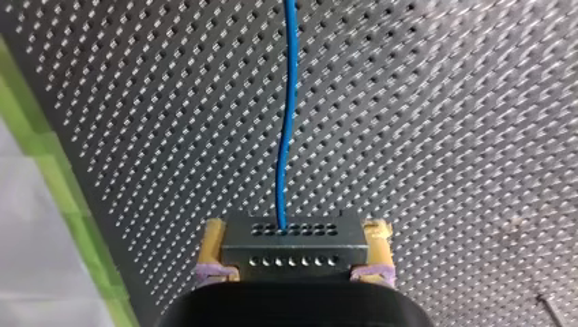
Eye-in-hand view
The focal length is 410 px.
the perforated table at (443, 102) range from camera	16 inches
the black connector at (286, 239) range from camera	5 inches
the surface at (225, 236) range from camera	5 inches
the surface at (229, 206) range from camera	19 inches
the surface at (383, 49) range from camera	15 inches
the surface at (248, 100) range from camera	17 inches
